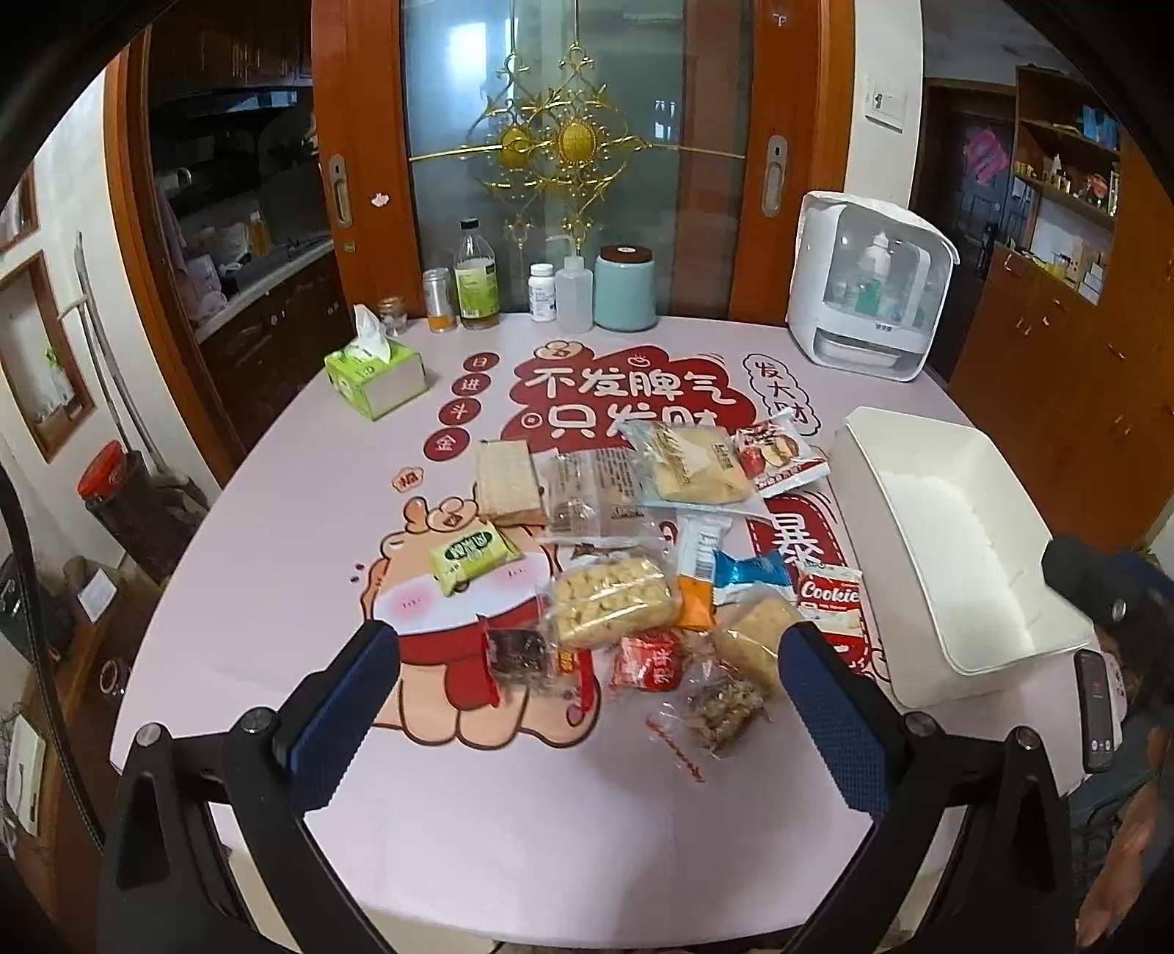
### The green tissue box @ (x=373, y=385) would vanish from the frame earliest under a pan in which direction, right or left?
Right

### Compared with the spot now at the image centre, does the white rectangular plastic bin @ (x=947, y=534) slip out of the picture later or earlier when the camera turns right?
Later

